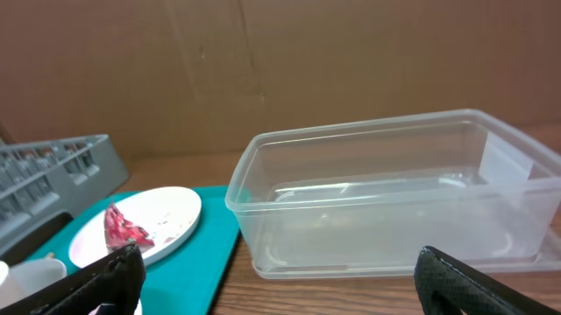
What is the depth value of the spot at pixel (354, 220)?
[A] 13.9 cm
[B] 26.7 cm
B
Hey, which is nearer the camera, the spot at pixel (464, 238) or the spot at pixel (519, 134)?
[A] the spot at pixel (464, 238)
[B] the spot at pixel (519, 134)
A
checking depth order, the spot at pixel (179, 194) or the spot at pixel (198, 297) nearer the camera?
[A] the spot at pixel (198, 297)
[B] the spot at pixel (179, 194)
A
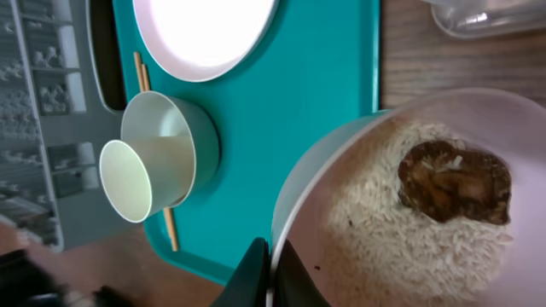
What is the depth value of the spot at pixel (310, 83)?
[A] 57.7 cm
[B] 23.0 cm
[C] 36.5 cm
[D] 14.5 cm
B
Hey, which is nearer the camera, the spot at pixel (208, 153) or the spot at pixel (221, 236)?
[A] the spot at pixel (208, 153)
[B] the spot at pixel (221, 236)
A
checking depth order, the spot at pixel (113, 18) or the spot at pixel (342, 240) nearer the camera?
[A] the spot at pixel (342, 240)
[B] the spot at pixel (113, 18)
A
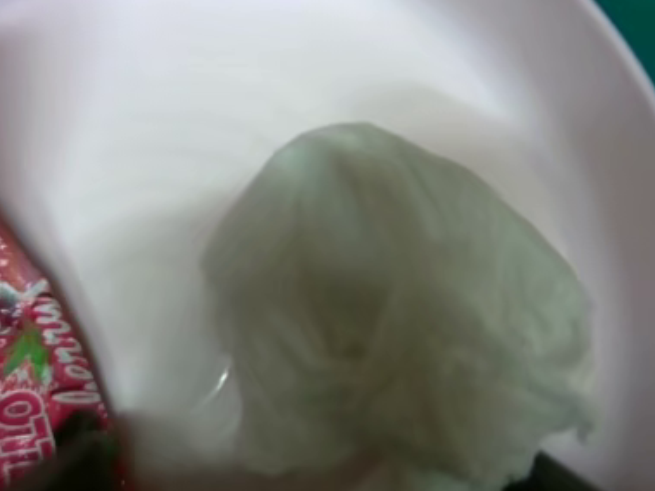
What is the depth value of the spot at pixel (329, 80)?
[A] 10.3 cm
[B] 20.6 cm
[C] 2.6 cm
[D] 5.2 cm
A
